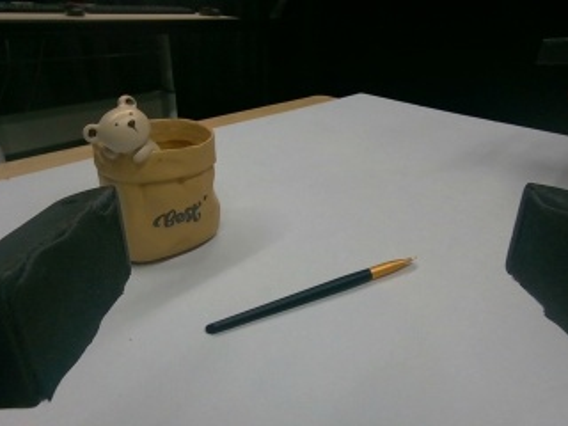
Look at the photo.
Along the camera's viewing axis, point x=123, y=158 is 0.222 meters out.
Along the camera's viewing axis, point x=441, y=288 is 0.246 meters out.
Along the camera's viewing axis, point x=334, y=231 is 0.302 meters out.
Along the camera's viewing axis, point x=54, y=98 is 1.828 meters out.
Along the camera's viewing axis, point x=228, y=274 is 0.250 meters out.
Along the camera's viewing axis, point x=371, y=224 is 0.314 meters out.
